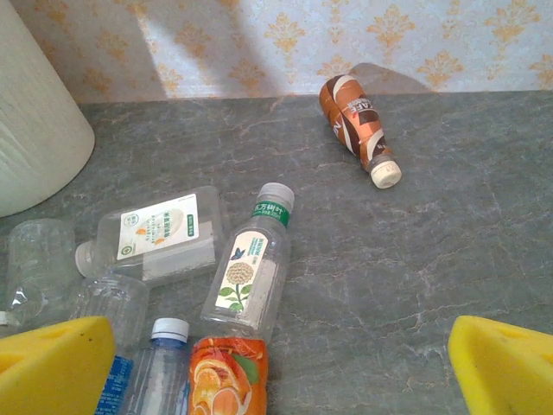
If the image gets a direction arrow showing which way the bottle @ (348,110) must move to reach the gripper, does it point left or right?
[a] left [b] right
[a]
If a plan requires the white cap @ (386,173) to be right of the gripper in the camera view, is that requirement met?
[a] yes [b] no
[a]
